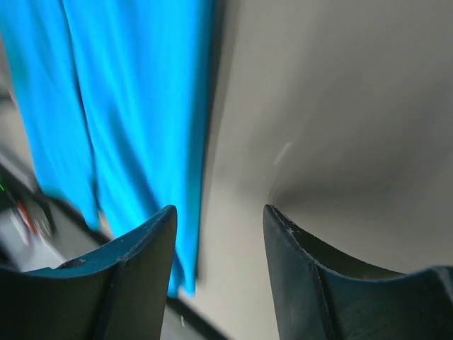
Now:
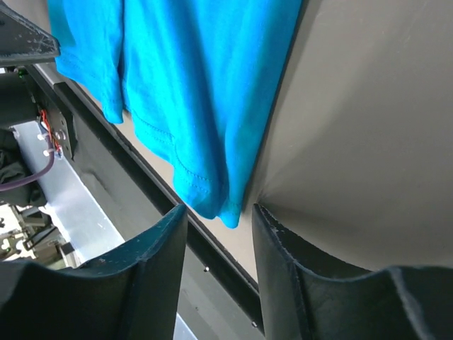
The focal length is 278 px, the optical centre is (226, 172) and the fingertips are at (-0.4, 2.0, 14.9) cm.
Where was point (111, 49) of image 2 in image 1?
[86, 177]
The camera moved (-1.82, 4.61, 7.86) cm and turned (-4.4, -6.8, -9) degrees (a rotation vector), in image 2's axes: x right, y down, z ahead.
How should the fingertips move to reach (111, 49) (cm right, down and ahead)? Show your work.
In image 1: (86, 177)
Lens distortion: small
With the camera's turn undone = (86, 177) rotated by (4.4, 6.8, 9) degrees = (127, 138)
Shift in y = 138 - 49 = 89 px
Pixels from centre = 138 - 172 = -34 px
Depth = (focal length * move down - pixels from centre * move ahead) / shift = (278 * 4.61 - (-34) * 7.86) / 89 = (1281.58 - (-267.24)) / 89 = 1548.82 / 89 = 17.4 cm
Right of the camera = (x - centre x) * depth / focal length = (111 - 226) * 17.4 / 278 = -7.2 cm
Down from the camera = (y - centre y) * depth / focal length = (49 - 172) * 17.4 / 278 = -7.7 cm
Offset = (right, down, depth) - fingertips = (-7.2, -7.7, 17.4) - (-0.4, 2.0, 14.9) = (-6.8, -9.7, 2.5) cm
Would the fingertips close on that exact spot? no
